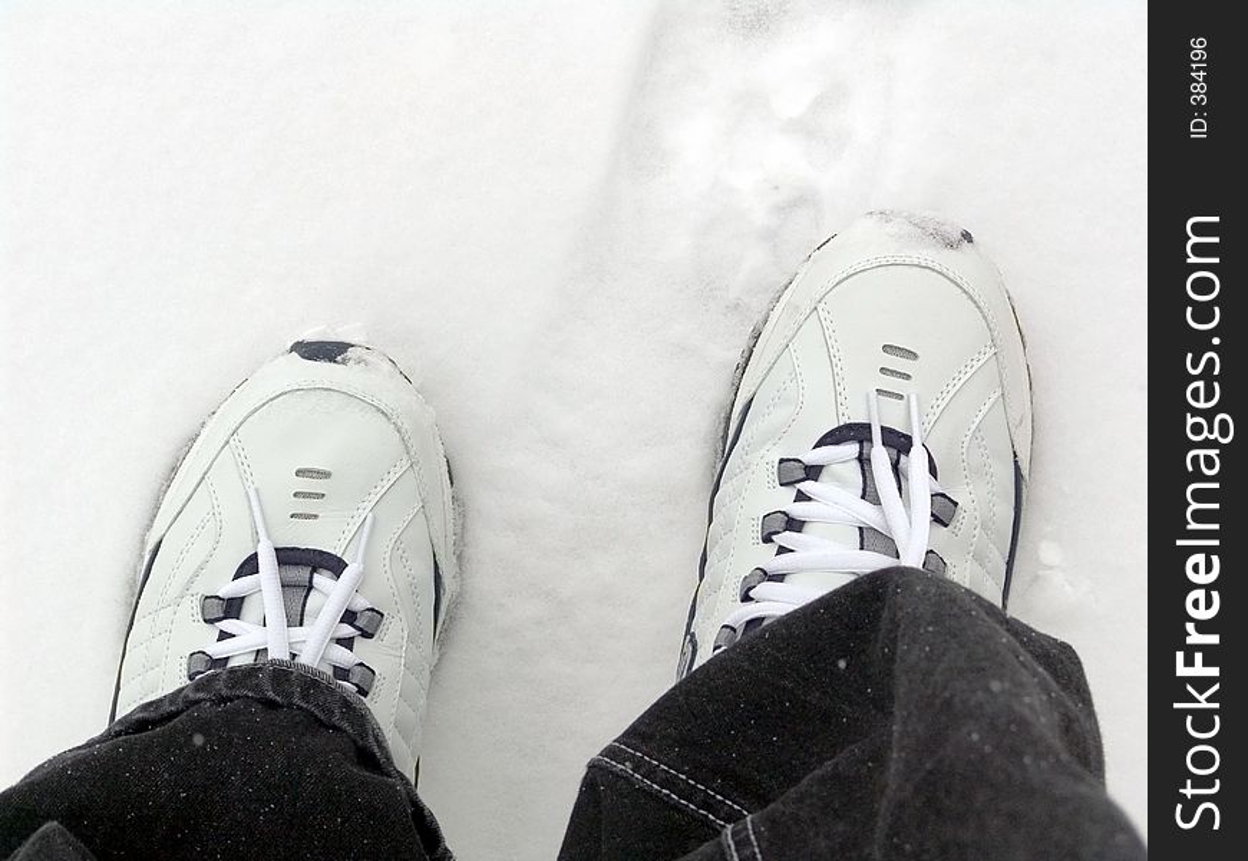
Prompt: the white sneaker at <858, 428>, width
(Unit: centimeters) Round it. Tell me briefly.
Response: For the white sneaker at <858, 428>, the width is 11cm.

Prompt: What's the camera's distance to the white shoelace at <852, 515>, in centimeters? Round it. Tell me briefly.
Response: Measured from the camera, the white shoelace at <852, 515> is 52cm away.

